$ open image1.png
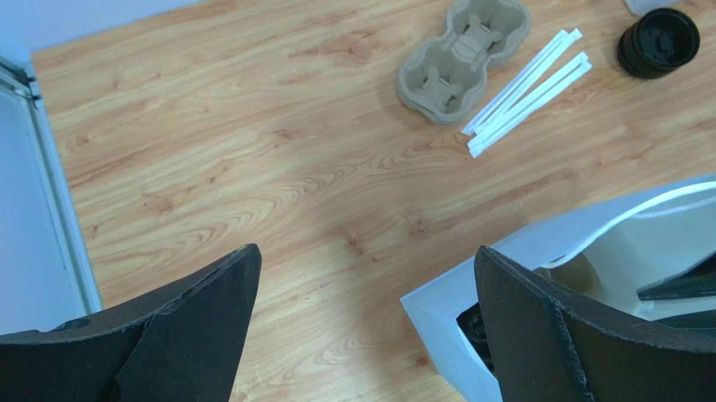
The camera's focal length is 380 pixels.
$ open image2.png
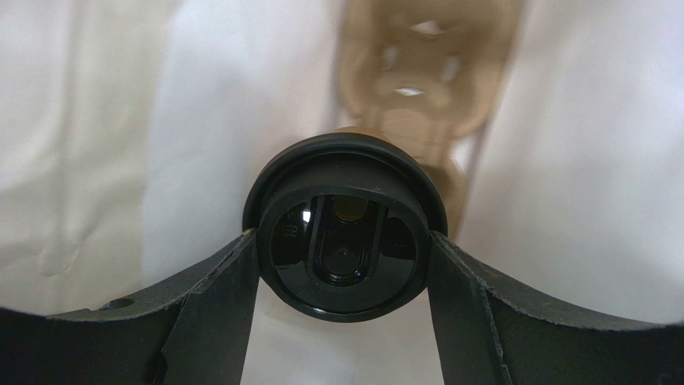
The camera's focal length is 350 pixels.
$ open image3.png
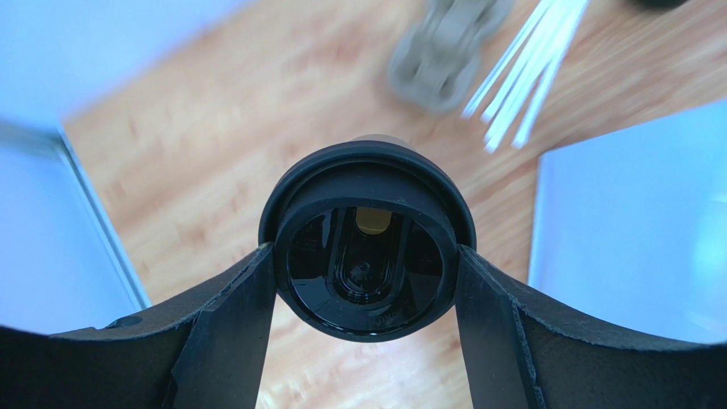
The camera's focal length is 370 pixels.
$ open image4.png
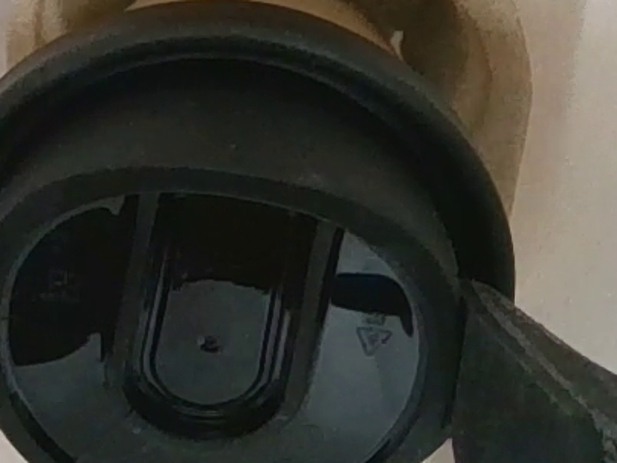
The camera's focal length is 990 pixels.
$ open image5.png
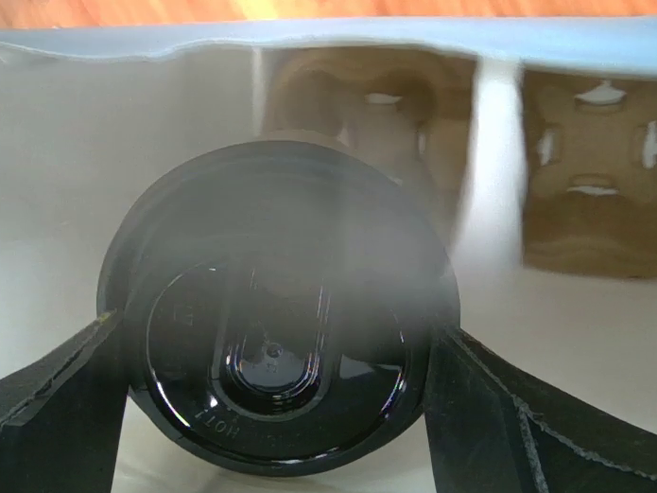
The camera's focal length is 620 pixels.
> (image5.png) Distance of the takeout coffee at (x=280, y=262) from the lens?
Approx. 13.1 centimeters
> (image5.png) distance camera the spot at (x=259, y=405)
Approx. 13.9 centimeters
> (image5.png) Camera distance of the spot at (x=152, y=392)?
Approx. 13.7 centimeters
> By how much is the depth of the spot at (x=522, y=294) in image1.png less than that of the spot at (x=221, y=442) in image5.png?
3.9 centimeters
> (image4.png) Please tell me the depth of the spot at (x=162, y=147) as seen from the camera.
Approx. 12.7 centimeters
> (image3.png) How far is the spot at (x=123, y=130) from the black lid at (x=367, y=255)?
Approx. 58.8 centimeters
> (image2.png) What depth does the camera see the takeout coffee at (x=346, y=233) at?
Approx. 13.8 centimeters
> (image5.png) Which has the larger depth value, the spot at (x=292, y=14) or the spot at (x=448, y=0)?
The spot at (x=292, y=14)
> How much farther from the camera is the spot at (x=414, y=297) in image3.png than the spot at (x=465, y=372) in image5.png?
2.7 centimeters
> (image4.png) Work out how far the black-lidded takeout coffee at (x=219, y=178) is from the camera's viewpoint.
Approx. 12.4 centimeters
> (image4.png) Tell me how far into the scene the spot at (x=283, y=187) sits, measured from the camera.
Approx. 12.5 centimeters
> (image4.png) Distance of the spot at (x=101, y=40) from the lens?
Approx. 13.8 centimeters
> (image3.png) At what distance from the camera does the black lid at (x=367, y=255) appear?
Approx. 14.2 centimeters
